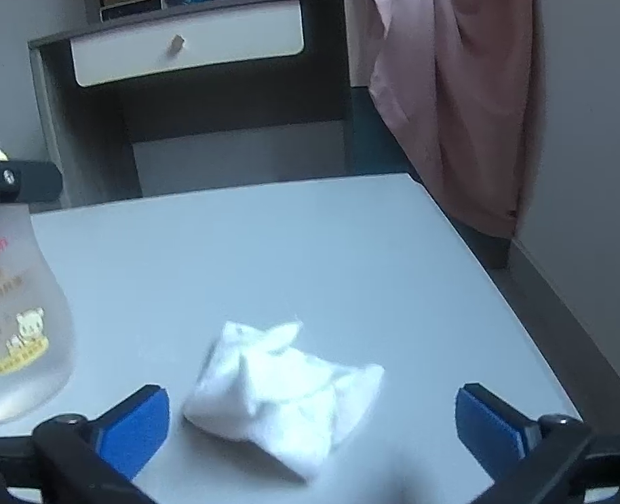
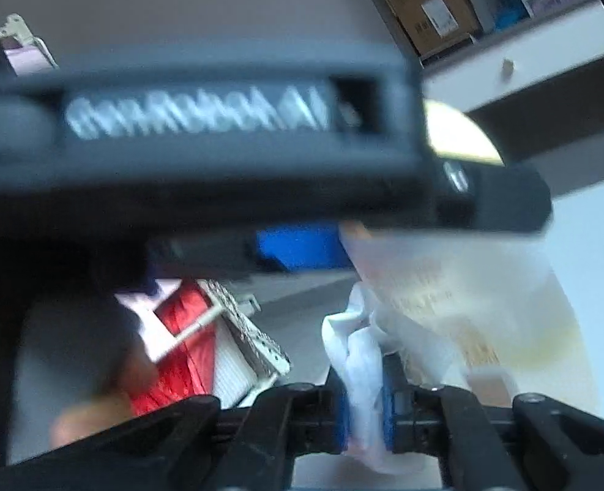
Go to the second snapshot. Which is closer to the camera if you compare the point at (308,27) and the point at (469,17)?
Should be the point at (469,17).

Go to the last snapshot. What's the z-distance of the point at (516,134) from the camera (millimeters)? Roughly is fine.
About 1990 mm from the camera.

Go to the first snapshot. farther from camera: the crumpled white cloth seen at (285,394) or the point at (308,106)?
It would be the point at (308,106).

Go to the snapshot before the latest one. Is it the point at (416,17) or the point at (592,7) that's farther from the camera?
The point at (416,17), it's more distant.

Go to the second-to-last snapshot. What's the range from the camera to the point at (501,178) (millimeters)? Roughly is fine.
Maybe 1507 mm.

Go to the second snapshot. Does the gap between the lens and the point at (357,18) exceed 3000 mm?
no

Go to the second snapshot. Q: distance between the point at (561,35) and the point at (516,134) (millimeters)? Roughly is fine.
Just about 920 mm.

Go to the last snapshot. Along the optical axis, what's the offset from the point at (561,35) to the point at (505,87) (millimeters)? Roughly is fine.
I'd say 191 mm.

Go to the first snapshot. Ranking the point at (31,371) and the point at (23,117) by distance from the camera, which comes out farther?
The point at (23,117), by depth.

